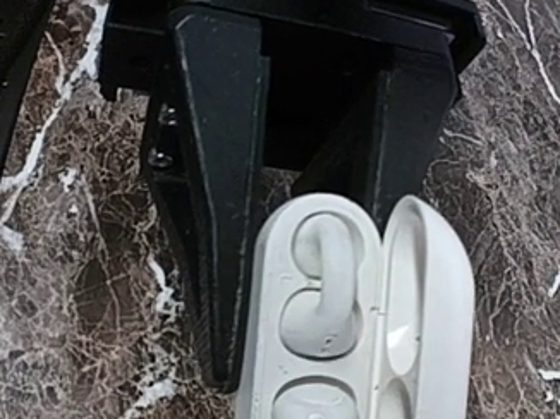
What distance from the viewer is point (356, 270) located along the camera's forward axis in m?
0.110

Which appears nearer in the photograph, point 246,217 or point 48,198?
point 246,217

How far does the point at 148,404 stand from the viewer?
236 mm

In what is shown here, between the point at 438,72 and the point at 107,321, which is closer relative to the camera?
the point at 438,72

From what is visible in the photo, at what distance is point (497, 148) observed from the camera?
15.36 inches

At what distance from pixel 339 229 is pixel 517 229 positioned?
28.8 cm

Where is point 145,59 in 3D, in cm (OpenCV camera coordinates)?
(-3.6, -3.9, 14.9)

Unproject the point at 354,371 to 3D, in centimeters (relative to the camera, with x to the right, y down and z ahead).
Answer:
(1.4, 3.0, 10.6)

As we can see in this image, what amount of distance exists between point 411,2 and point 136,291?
17.5cm

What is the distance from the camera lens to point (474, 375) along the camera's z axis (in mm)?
297

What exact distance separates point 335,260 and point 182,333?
6.48 inches

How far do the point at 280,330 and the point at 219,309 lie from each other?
0.052 feet

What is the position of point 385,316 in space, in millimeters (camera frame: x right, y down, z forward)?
(20, 20, 108)

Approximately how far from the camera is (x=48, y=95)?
0.288 metres

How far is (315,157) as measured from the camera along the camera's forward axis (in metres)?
0.162

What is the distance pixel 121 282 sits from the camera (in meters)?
0.257

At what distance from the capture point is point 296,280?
0.108 m

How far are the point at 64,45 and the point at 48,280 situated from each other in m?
0.137

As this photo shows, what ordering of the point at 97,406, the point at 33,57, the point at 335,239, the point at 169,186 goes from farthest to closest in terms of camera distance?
the point at 33,57 > the point at 97,406 > the point at 169,186 > the point at 335,239

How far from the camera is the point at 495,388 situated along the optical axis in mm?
298

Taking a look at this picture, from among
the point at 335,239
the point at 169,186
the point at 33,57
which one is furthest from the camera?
the point at 33,57

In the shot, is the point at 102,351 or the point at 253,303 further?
the point at 102,351

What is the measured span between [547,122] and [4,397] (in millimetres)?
414
